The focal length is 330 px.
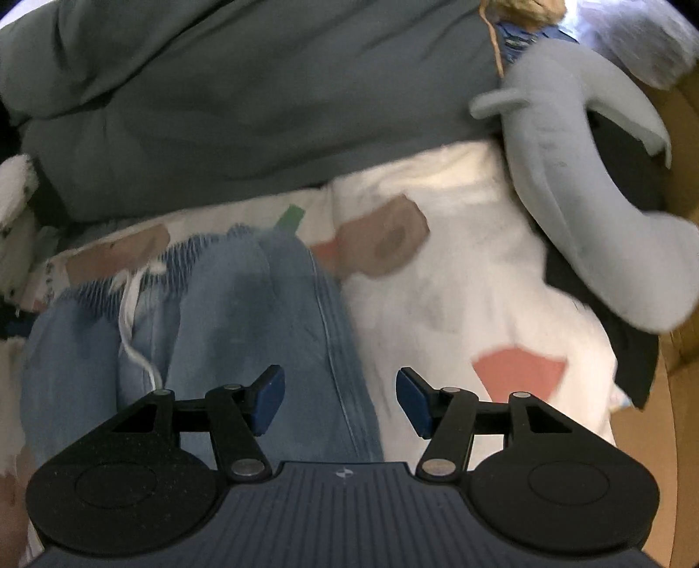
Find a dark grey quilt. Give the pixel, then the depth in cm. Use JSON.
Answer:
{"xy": [262, 109], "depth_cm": 30.7}

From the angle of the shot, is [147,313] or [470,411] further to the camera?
[147,313]

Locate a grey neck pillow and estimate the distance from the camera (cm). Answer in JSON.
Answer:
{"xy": [568, 197], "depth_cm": 21.8}

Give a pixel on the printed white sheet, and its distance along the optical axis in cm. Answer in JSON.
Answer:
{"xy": [458, 284], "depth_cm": 26.8}

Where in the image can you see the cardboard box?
(682,349)

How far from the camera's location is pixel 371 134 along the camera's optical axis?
31.8 centimetres

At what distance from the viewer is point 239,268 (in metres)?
0.270

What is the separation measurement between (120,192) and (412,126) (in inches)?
15.61

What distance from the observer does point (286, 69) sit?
0.905 feet

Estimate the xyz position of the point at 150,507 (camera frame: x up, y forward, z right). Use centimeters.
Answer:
(-3.6, 4.0, -3.4)

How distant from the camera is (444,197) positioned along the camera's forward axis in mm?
311

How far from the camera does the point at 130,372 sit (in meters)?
0.227

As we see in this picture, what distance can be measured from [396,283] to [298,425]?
0.149 meters

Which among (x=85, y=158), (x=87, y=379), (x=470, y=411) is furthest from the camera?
(x=85, y=158)

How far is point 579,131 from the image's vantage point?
221 mm

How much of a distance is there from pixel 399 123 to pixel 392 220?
0.107m

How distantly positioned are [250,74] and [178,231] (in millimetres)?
237

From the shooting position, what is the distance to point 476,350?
9.77 inches

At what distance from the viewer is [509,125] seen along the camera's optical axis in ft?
0.761

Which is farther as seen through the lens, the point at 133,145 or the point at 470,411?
the point at 133,145

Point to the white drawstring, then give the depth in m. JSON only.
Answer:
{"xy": [124, 314], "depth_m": 0.248}

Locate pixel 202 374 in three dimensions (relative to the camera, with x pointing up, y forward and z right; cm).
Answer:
(-6.0, 23.6, -11.6)

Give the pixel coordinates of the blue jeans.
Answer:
(244, 327)
